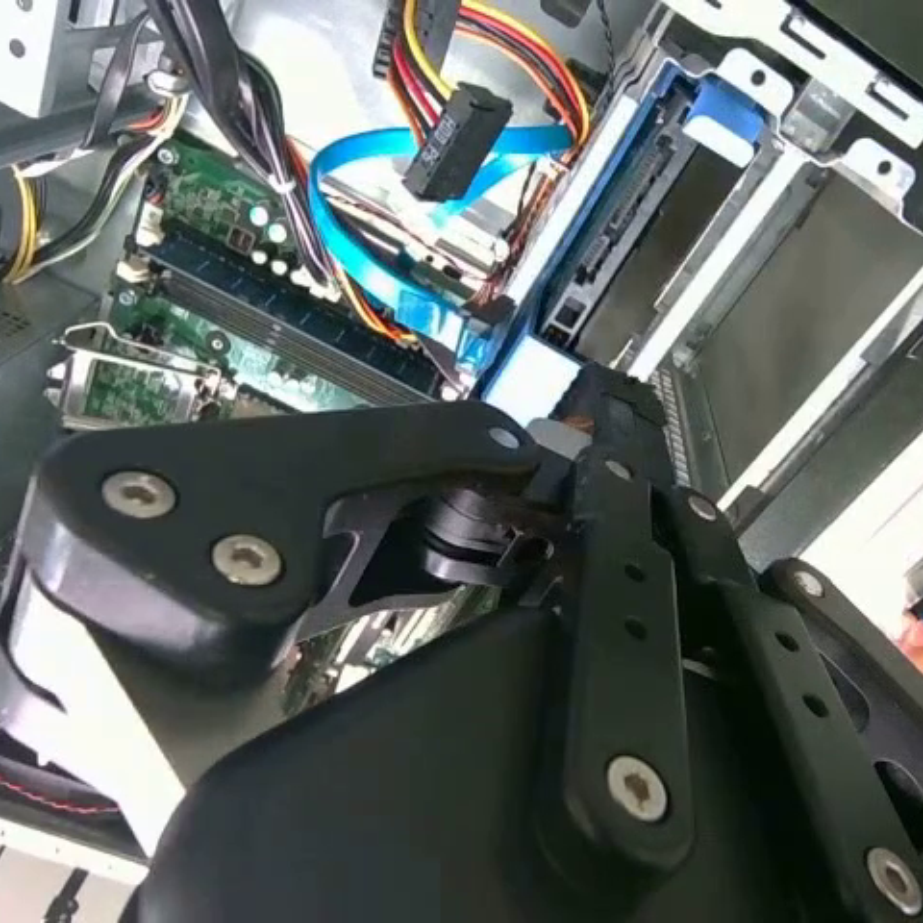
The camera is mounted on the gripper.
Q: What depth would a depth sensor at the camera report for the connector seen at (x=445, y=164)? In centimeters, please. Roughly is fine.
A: 15
